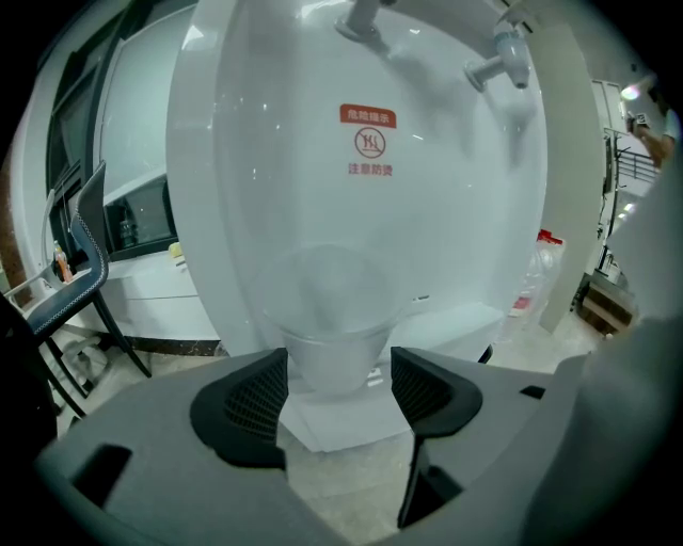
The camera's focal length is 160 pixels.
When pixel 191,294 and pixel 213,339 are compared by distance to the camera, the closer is pixel 191,294.
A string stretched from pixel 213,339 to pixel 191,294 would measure 7.6 inches.
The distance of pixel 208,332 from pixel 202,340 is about 3.0 inches.
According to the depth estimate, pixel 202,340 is 18.6 inches from the camera.
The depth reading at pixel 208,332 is 18.1 inches.
